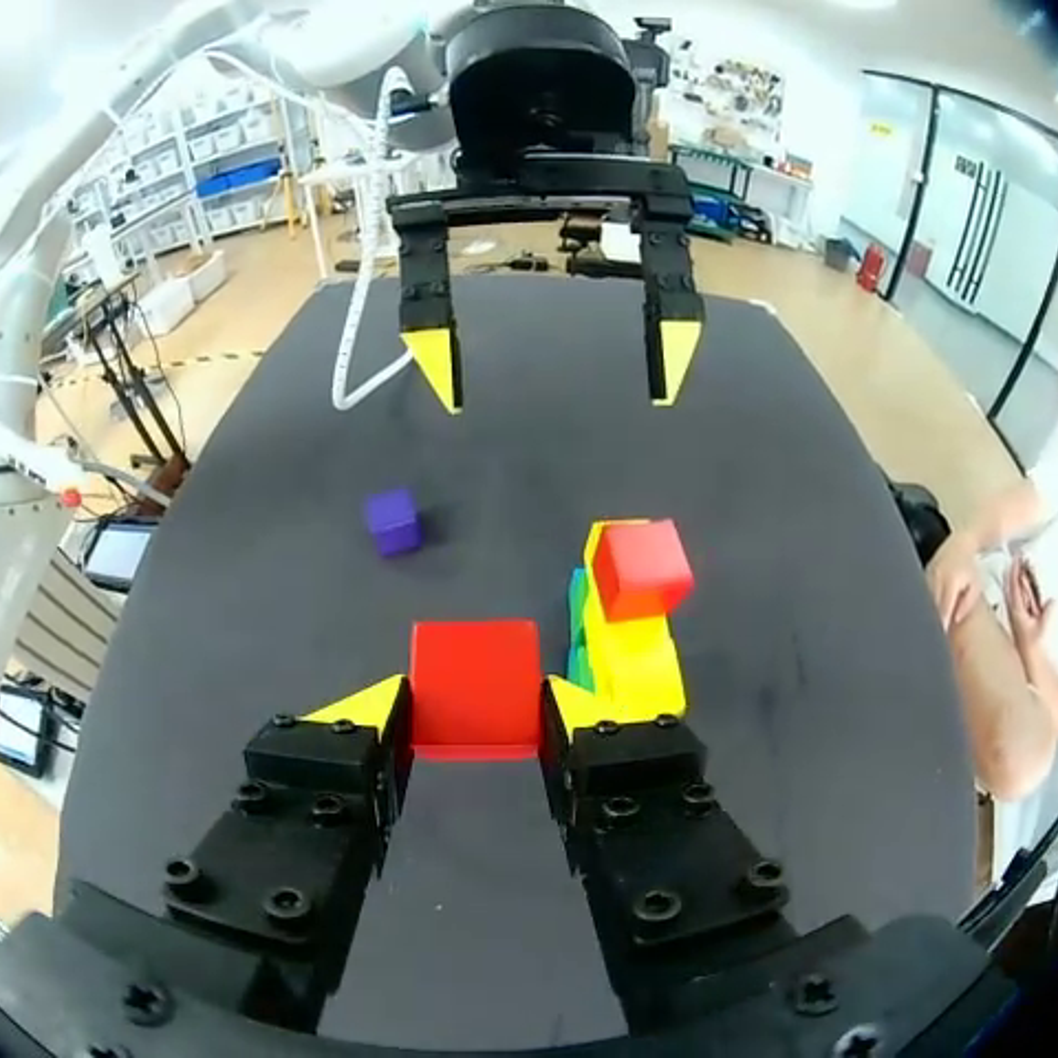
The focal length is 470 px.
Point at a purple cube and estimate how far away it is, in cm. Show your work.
Location: (393, 519)
Opposite edges: (385, 494), (402, 552)
Size in the image = √((402 - 385)² + (552 - 494)²) = 60 px
Actual size ≈ 3.9 cm
Distance = focal length · actual size / size in the image = 470 · 3.9 / 60 = 30.6 cm
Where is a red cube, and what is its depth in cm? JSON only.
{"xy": [642, 571], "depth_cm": 16.4}
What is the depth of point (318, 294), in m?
0.578
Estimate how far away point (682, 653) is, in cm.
26.2
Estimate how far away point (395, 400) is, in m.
0.417
